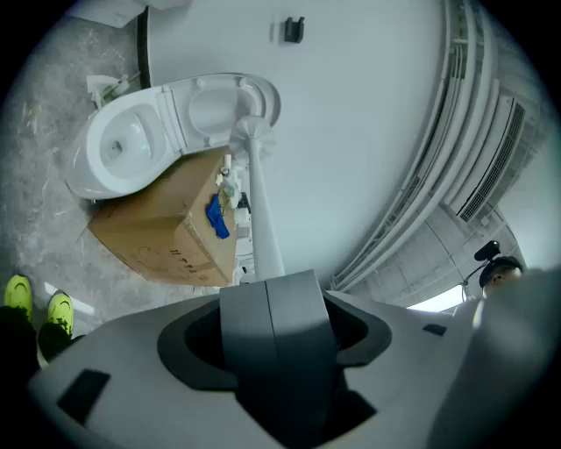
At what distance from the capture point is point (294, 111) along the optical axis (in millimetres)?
710

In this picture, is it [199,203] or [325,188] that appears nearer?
[199,203]

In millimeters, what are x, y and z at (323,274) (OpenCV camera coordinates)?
(1024, 1102, 2909)

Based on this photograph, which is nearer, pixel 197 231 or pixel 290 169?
pixel 197 231

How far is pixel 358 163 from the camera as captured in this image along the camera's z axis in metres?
1.070

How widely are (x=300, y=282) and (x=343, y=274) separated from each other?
3.201 metres

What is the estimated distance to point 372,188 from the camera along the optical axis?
1316 millimetres

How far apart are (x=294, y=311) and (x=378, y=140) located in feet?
4.832

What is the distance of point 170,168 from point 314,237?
1670 mm

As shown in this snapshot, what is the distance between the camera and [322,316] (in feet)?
0.230

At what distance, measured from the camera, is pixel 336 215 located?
5.039 feet

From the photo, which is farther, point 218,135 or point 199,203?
point 218,135

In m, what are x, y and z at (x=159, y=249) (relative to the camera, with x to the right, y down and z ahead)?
(-0.483, 0.090, 0.416)

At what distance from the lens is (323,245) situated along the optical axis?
198.6 cm

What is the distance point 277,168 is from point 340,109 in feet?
2.165

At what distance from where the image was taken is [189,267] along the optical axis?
1.744 feet

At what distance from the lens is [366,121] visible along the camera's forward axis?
0.781m

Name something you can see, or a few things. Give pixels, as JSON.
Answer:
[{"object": "white handle", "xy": [262, 219]}]
